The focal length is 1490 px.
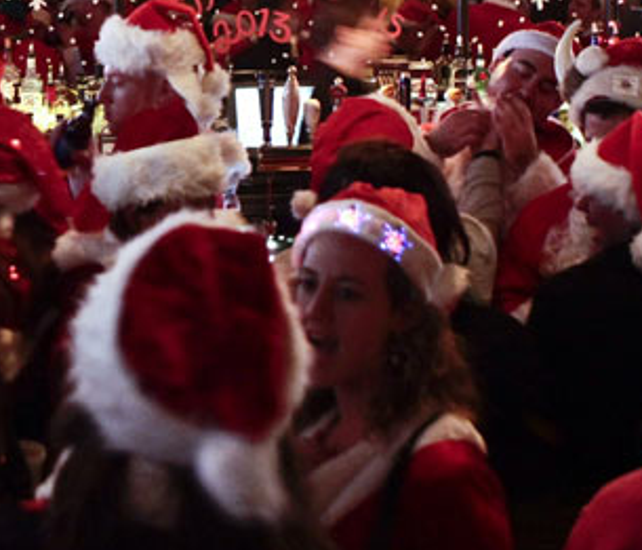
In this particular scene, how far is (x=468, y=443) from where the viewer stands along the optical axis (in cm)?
200

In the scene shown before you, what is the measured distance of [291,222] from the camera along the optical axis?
5254 mm

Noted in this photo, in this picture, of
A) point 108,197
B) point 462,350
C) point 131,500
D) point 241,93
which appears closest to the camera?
point 131,500

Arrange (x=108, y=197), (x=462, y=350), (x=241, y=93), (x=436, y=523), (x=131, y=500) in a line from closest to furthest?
(x=131, y=500) → (x=436, y=523) → (x=462, y=350) → (x=108, y=197) → (x=241, y=93)

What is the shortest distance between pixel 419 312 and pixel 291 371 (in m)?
0.76

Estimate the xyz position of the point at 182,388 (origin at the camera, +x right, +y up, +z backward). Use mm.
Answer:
(-128, -104, -1388)

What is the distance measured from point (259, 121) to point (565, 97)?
6.88 feet

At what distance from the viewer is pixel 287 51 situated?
319 inches

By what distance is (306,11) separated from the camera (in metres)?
7.91

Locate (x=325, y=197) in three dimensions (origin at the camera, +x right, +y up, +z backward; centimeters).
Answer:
(1, 15, -289)

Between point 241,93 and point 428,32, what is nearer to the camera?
point 241,93

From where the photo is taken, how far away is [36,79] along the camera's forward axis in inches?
289

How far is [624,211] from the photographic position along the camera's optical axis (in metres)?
3.09

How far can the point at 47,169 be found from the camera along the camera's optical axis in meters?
3.73

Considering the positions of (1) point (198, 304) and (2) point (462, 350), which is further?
(2) point (462, 350)

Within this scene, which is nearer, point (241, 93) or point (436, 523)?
point (436, 523)

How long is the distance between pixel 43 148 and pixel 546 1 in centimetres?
490

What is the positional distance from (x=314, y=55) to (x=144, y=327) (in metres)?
6.17

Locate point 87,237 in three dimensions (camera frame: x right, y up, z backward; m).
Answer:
(-0.52, 0.08, -3.30)

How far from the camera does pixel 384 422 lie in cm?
208

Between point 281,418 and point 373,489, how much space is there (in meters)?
0.58

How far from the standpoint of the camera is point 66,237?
330 cm

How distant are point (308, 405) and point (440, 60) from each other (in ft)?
19.0
